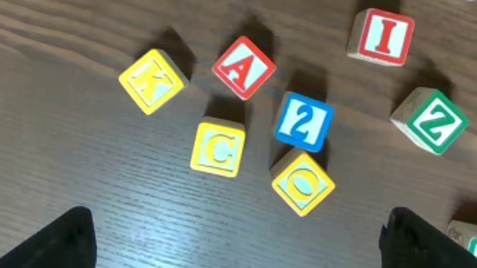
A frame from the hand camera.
Query: how far r the fingers from the yellow block at 219,148
Result: 18.2cm
Query: how far r the fingers from the blue-framed block at 307,138
Result: 18.7cm
